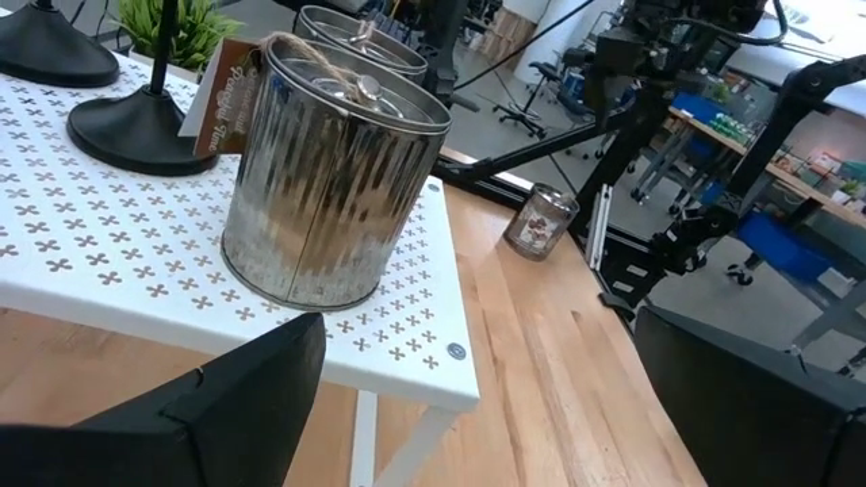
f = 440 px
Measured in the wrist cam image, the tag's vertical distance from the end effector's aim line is 0.04 m up.
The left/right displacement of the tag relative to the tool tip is 0.10 m left.
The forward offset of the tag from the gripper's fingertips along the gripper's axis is 0.09 m.
